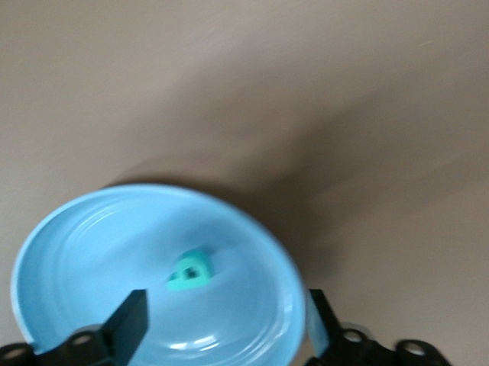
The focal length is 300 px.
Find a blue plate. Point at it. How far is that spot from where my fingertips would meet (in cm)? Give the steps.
Where the fingertips would meet: pixel (228, 298), depth ~ 16.4 cm
Blue plate: pixel (221, 281), depth ~ 20.9 cm
Ahead = object depth - fingertip depth = 20.9 - 16.4 = 4.5 cm
Right of the fingertips ~ -0.7 cm
Down from the fingertips ~ 0.5 cm
Total distance = sqrt(ahead**2 + right**2 + down**2) = sqrt(4.5**2 + (-0.7)**2 + 0.5**2) = 4.6 cm
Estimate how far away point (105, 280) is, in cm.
21.3
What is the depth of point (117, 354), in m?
0.11
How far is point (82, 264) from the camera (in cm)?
20.8
